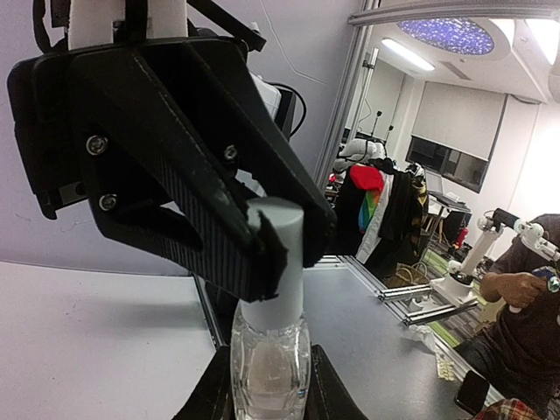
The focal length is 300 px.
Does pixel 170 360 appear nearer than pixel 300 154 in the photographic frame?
Yes

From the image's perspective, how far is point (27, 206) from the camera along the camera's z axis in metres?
0.53

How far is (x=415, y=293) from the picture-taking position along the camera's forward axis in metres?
0.87

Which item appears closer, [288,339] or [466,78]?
[288,339]

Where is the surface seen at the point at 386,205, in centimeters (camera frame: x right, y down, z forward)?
(56.6, 0.3, 141.3)

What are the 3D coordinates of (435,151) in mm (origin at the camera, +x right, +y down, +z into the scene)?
(2843, -921, 4631)

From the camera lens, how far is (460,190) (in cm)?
419.3

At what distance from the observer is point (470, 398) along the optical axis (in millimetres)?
460

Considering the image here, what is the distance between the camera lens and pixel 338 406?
0.193 feet

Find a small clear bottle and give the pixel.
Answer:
(269,361)

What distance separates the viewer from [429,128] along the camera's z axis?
4735 mm

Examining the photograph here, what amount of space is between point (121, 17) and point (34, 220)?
2.280ft

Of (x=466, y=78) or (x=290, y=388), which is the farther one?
(x=466, y=78)

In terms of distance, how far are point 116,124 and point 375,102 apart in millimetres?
4977

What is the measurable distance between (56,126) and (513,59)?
13.823 feet

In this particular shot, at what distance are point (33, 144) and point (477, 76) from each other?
4.98 metres

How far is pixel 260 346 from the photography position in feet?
0.23

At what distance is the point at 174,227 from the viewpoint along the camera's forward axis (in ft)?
0.26
